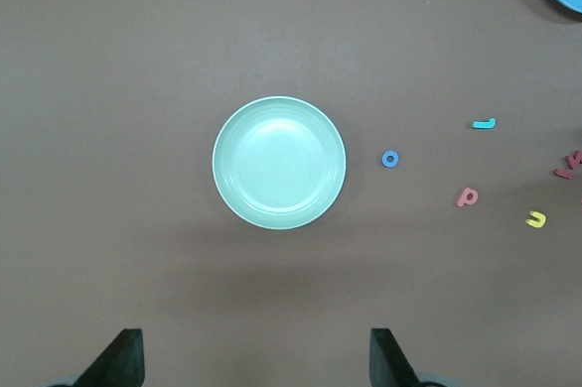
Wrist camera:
by how far is the green plate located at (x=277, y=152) above or below the gripper axis in the wrist cam image
Give it in cm. Just the number. Count down as positive.
-8.5
Distance of the green plate from the lens, in cm? Just the number.
58.2
How far do I shift left or right to line up with the green plate, in cm? Just the number. Count left as positive.
-0.3
